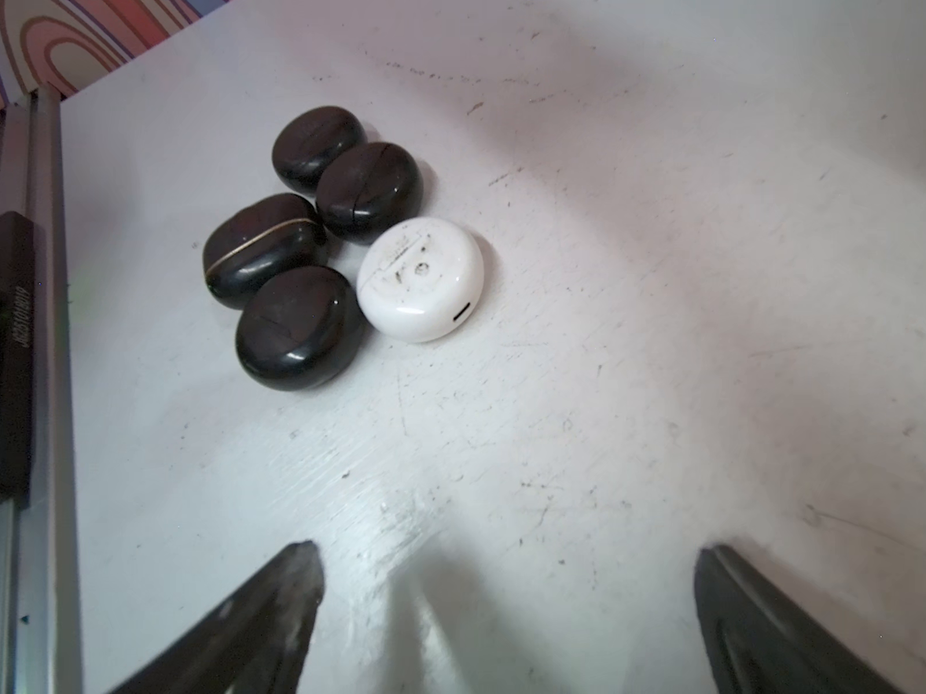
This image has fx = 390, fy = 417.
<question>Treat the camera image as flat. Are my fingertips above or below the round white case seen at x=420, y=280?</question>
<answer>Below</answer>
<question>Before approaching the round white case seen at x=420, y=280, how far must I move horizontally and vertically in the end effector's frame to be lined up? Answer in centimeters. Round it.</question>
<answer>3 centimeters left, 5 centimeters up</answer>
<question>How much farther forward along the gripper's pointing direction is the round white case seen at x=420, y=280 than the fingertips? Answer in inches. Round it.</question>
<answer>Approximately 3 inches</answer>
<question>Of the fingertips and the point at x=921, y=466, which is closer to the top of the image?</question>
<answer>The point at x=921, y=466</answer>
